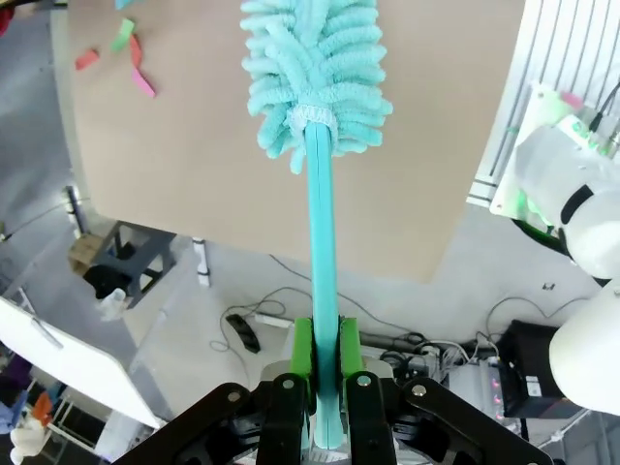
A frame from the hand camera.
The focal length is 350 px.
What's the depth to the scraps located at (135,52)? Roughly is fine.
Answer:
Close to 37 centimetres.
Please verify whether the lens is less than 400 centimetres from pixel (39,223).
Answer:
yep
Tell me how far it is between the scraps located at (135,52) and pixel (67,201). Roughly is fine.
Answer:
I'd say 200 centimetres.
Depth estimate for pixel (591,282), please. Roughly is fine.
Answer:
It's 143 centimetres away.
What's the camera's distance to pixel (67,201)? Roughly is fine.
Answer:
185 centimetres.
